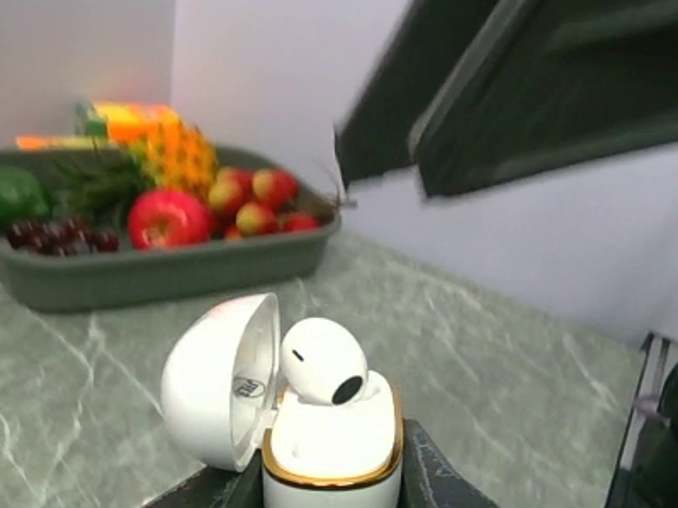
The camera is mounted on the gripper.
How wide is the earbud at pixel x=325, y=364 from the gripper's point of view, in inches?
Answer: Best guess: 0.6 in.
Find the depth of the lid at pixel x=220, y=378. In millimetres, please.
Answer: Roughly 98 mm.
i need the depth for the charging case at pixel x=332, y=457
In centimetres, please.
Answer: The charging case at pixel x=332, y=457 sits about 10.3 cm away.
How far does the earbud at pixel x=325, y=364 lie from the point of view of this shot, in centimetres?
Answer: Somewhere near 11.9 cm.
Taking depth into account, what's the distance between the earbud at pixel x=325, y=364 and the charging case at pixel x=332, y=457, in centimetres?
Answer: It's about 2.2 cm.
